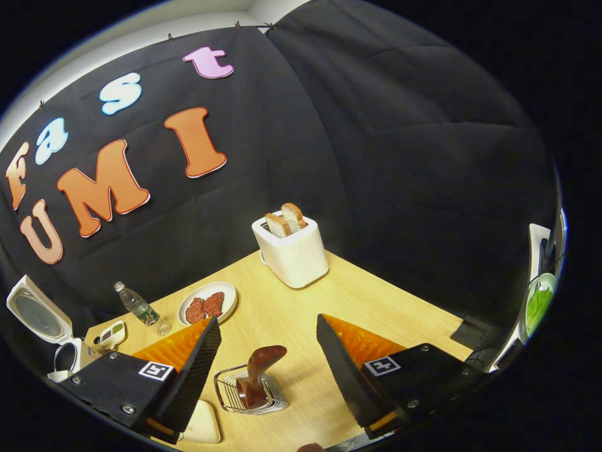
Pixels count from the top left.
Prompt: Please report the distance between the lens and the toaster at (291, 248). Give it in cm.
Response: 41.9 centimetres.

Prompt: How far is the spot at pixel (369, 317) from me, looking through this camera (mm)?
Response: 334 millimetres.

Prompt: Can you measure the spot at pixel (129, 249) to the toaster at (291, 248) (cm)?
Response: 64.1 centimetres.

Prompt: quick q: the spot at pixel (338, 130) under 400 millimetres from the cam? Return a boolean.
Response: False

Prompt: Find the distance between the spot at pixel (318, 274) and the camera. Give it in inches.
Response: 18.7 inches.

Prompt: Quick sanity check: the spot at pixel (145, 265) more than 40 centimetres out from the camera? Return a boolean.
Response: True

